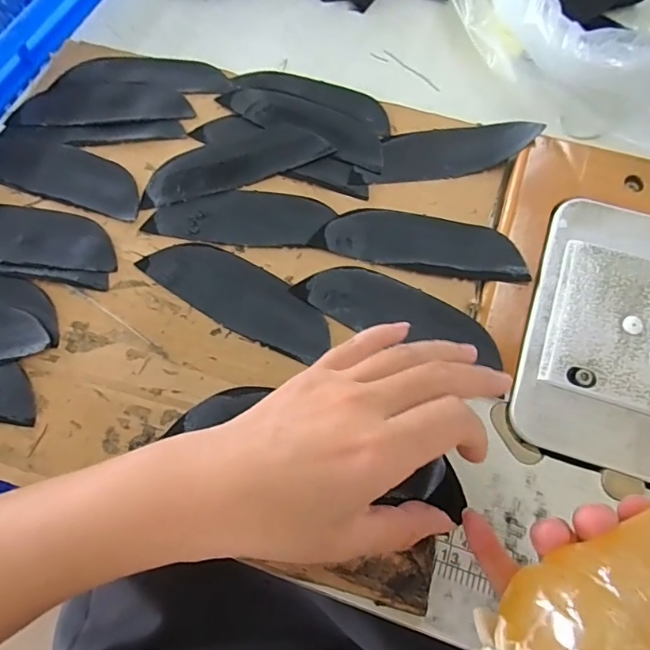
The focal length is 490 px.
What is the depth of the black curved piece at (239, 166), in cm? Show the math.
Opposite edges: (143, 199), (333, 147)
True size ~ 15.4 cm
Size in pixels = sqrt((333 - 143)**2 + (199 - 147)**2) = 197 px
Distance from the camera = focal length * true size / size in pixels = 490 * 15.4 / 197 = 38.3 cm
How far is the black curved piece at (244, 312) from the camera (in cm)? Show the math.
Opposite edges: (151, 253), (328, 350)
True size ~ 13.7 cm
Size in pixels = sqrt((328 - 151)**2 + (350 - 253)**2) = 202 px
Distance from the camera = focal length * true size / size in pixels = 490 * 13.7 / 202 = 33.2 cm
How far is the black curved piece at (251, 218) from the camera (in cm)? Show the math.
Opposite edges: (149, 217), (336, 216)
True size ~ 13.9 cm
Size in pixels = sqrt((336 - 149)**2 + (217 - 216)**2) = 187 px
Distance from the camera = focal length * true size / size in pixels = 490 * 13.9 / 187 = 36.4 cm
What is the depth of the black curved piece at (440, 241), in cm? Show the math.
Opposite edges: (323, 230), (527, 267)
True size ~ 14.8 cm
Size in pixels = sqrt((527 - 323)**2 + (267 - 230)**2) = 207 px
Distance from the camera = focal length * true size / size in pixels = 490 * 14.8 / 207 = 35.0 cm
